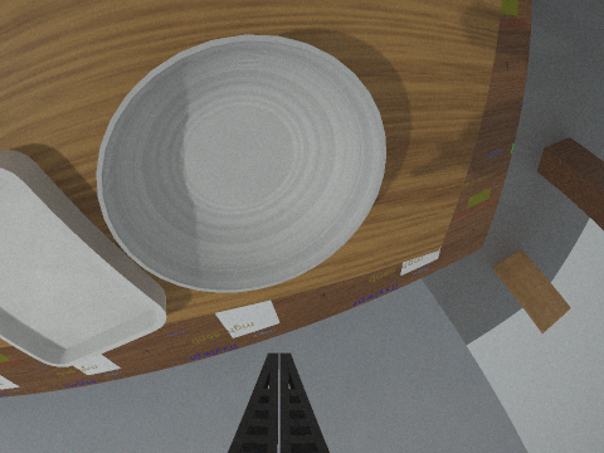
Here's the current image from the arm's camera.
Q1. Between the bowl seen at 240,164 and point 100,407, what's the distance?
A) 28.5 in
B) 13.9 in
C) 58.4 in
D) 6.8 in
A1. A

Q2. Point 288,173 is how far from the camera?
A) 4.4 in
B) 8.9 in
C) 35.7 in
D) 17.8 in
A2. B

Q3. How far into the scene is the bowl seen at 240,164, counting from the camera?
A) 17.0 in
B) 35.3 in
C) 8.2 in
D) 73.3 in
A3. C

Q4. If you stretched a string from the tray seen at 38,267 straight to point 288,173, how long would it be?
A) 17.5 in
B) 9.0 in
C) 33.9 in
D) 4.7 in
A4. B

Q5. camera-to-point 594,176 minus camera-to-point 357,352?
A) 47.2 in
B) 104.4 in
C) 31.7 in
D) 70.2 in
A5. C

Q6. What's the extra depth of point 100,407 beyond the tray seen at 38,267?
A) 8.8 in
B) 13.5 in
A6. B

